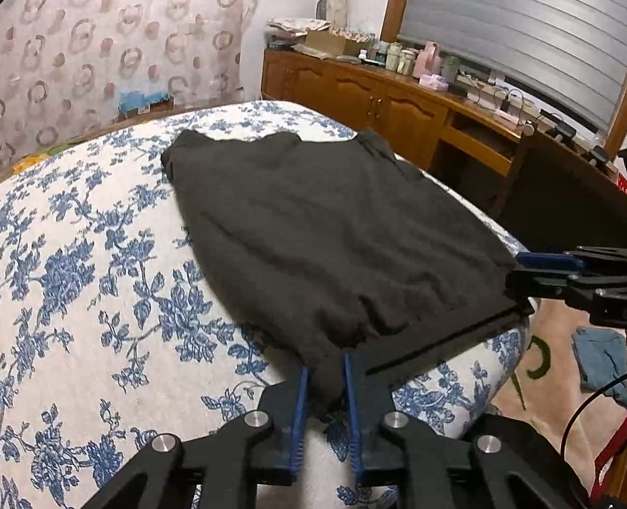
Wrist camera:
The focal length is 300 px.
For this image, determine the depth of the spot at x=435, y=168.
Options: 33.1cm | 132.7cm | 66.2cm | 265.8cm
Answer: 132.7cm
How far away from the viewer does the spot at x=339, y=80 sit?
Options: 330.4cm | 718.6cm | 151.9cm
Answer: 151.9cm
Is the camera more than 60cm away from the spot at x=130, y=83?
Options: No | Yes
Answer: Yes
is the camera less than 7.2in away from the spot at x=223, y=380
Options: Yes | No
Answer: Yes
